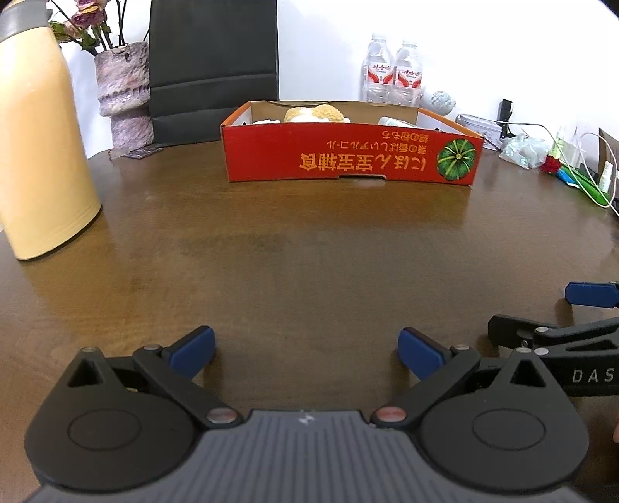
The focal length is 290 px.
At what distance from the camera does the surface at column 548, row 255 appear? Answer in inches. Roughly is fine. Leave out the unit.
9
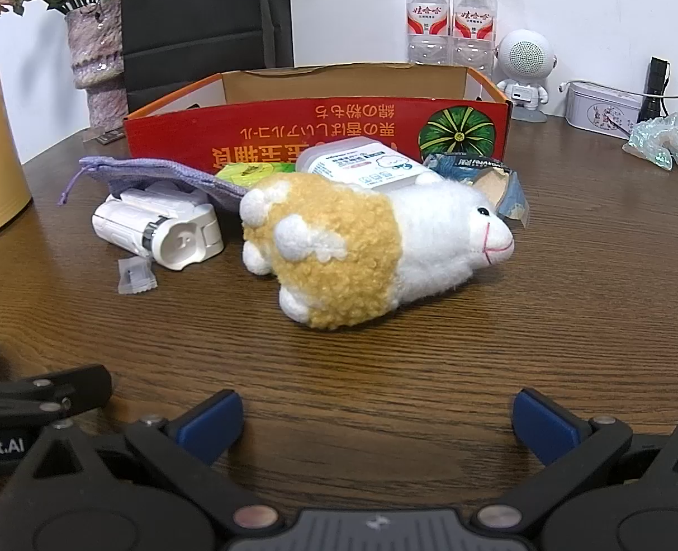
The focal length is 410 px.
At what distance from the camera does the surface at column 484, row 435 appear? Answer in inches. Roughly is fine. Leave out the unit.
5
